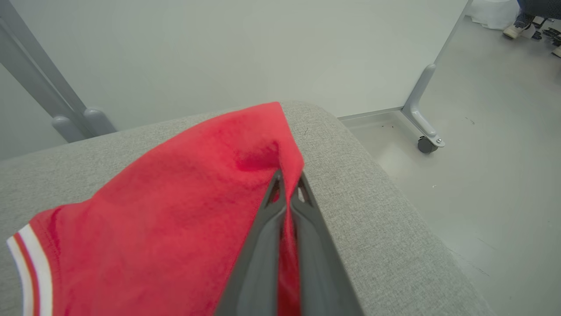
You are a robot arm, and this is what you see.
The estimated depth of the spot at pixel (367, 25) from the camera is 565 millimetres.
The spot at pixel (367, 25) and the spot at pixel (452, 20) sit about 252 millimetres from each other.
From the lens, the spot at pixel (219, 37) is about 463 millimetres away.
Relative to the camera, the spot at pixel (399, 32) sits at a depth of 581 millimetres.
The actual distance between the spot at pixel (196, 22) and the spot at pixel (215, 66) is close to 97 millimetres.
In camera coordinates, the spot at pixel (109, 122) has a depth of 503 millimetres.
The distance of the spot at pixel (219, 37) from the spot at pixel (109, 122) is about 329 millimetres.
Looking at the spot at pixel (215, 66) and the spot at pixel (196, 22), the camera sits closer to the spot at pixel (196, 22).
